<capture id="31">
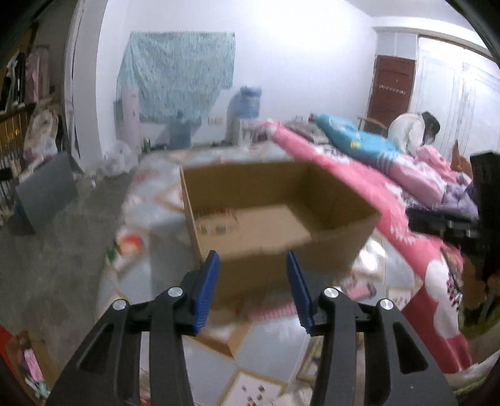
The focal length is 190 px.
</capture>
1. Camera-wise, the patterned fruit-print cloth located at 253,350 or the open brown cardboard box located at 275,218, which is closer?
The patterned fruit-print cloth, by the look of it.
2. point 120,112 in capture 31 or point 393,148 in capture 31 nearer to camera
Point 393,148 in capture 31, by the look of it.
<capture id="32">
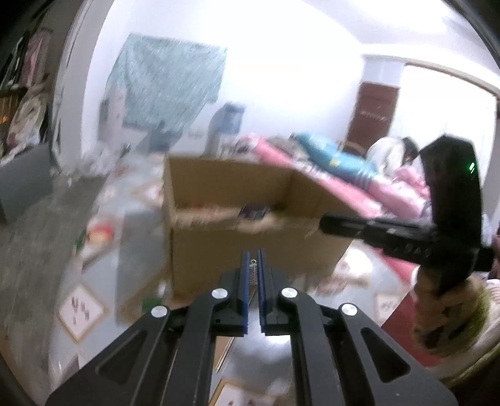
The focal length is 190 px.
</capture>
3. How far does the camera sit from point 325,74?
Point 325,74 sits about 2069 mm away.
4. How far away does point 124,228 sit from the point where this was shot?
Its depth is about 270 mm.
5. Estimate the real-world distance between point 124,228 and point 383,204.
I get 847 mm.
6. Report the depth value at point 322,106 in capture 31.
About 2180 mm from the camera.
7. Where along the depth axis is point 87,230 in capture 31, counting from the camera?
Estimated at 852 mm.
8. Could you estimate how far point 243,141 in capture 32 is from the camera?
Estimated at 1057 mm.
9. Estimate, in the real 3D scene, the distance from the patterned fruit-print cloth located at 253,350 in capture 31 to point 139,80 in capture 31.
About 2224 mm.
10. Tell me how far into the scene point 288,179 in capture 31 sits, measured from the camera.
Around 427 mm.
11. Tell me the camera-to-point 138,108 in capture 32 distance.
Around 1543 mm.
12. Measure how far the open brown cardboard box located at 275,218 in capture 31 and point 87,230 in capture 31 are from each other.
It's about 1130 mm.
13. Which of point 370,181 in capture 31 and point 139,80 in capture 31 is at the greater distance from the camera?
My answer is point 139,80 in capture 31.
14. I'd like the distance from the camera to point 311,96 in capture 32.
I'd estimate 2194 mm.
